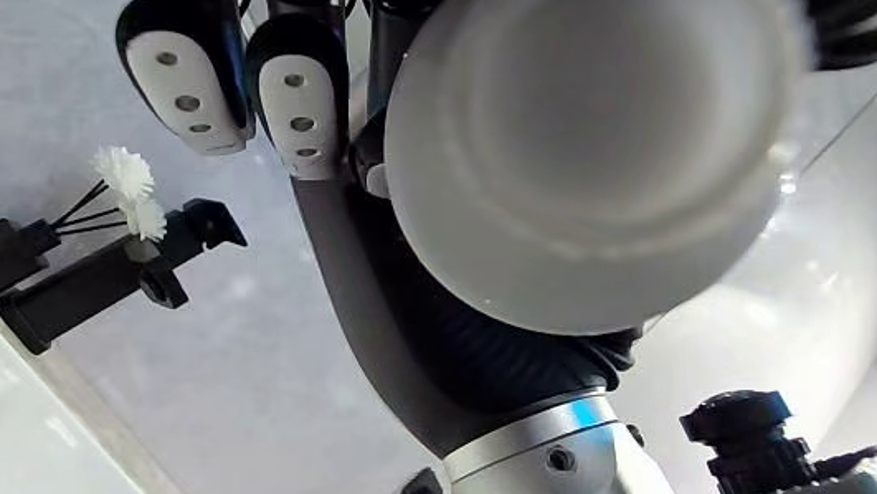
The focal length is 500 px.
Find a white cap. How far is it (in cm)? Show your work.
Pixel: (593, 104)
Edges: (400, 75), (787, 160)
Span in pixels = sqrt((787 - 400)**2 + (160 - 75)**2) = 396 px
Actual span ~ 6.3 cm
Distance = focal length * actual span / span in pixels = 500 * 6.3 / 396 = 8.0 cm
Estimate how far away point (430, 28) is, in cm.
8.3
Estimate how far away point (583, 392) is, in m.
0.138
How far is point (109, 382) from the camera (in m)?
0.443
